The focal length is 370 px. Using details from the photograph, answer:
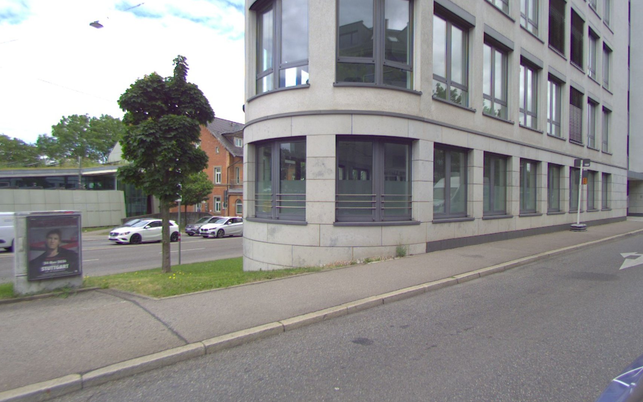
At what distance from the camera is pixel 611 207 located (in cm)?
2070

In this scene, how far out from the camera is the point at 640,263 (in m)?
8.37

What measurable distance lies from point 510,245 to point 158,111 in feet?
36.9

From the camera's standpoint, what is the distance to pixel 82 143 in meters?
55.1

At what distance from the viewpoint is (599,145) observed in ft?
62.1

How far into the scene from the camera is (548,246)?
1042 centimetres

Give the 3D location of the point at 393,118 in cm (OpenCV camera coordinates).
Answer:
(170, -187, 867)

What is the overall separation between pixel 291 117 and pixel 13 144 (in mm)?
67916

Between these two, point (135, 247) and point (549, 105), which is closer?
point (549, 105)

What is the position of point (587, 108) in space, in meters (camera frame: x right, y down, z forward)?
(12.91, -4.30, 17.75)

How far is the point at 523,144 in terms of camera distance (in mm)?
12994

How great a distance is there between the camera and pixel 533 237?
1240 cm

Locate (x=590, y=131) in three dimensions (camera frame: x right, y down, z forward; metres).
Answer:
(13.49, -3.34, 18.30)

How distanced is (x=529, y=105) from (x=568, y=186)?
4833mm

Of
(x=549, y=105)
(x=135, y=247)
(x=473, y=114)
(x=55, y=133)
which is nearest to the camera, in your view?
(x=473, y=114)

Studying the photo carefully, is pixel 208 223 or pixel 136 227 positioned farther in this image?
pixel 208 223

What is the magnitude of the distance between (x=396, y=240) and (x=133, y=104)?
28.6ft

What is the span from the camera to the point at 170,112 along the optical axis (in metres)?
12.0

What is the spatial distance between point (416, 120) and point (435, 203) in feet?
7.44

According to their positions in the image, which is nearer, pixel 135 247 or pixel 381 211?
pixel 381 211

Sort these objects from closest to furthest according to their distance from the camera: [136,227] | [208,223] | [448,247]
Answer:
1. [448,247]
2. [136,227]
3. [208,223]

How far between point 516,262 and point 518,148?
5.97m

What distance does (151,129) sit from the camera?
10.8 metres
